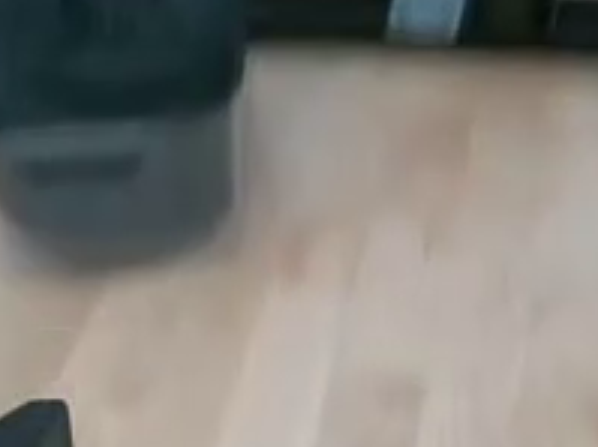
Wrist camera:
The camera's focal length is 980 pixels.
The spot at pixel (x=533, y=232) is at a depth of five hundred sixty-five millimetres.
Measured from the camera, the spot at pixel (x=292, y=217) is five hundred ninety-one millimetres away.
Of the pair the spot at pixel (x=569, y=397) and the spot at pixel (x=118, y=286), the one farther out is the spot at pixel (x=118, y=286).
